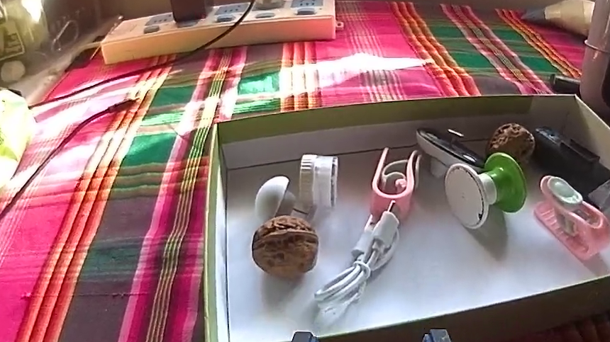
1. Once the image is turned upside down by a half-turn rotation, is the walnut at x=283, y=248 on the right or left of the pink clip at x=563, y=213?
A: right
B: left
A: right
2. Cutting the print down the middle and keeping only the left piece, would you still have most of the pink clip?
A: no
B: yes
A: no
